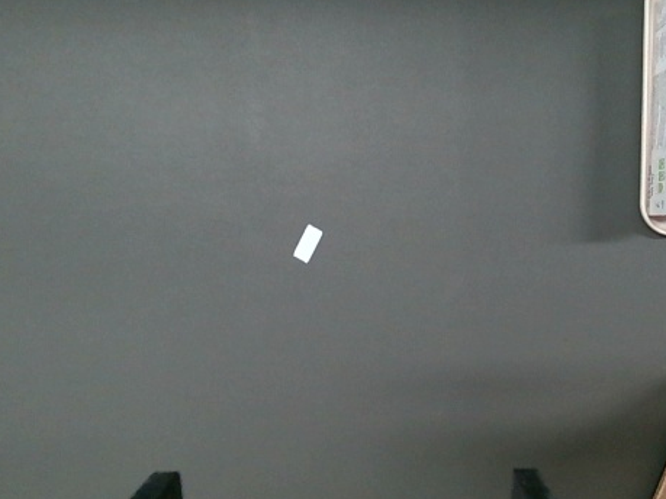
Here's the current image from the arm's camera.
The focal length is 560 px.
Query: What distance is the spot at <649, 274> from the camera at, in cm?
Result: Approximately 56.5 cm.
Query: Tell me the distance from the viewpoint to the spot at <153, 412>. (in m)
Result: Depth: 0.629 m.
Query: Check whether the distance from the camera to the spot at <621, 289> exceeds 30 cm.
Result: Yes.
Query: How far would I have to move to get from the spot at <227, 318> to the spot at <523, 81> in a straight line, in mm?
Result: It comes to 395 mm.
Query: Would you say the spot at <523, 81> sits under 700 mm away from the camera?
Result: Yes.
